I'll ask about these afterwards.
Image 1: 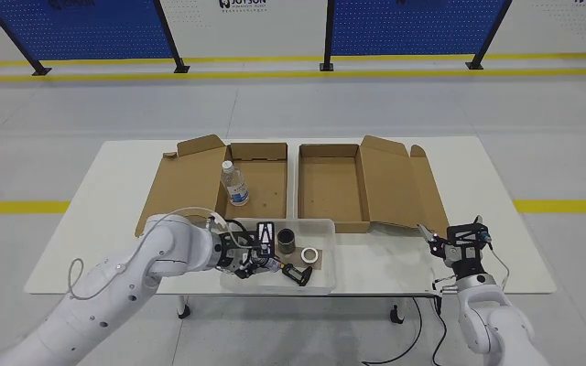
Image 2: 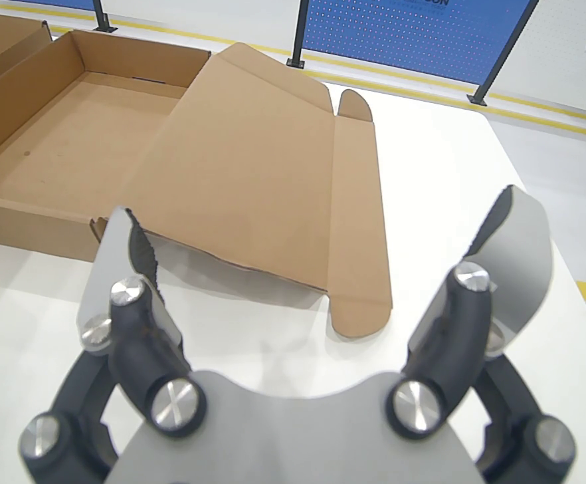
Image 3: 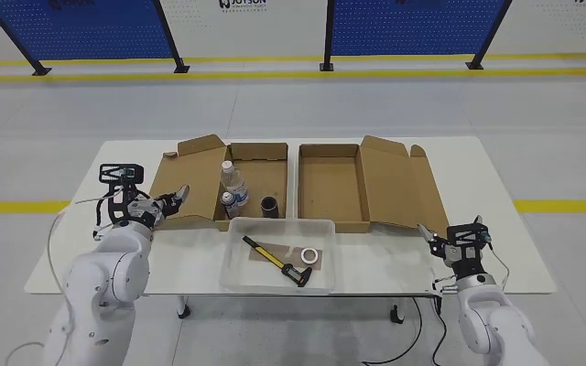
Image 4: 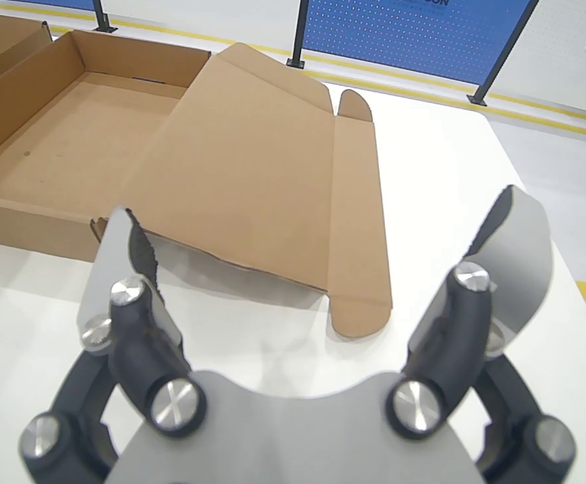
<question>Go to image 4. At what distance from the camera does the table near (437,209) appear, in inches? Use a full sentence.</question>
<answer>Along the camera's viewing axis, the table near (437,209) is 15.7 inches out.</answer>
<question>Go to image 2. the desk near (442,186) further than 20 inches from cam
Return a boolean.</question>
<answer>False</answer>
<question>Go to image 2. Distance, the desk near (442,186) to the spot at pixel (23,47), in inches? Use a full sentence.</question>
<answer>Measured point to point, the desk near (442,186) and the spot at pixel (23,47) are 24.3 inches apart.</answer>
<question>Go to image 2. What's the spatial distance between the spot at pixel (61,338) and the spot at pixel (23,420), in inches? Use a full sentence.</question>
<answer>The distance separating the spot at pixel (61,338) and the spot at pixel (23,420) is roughly 2.3 inches.</answer>
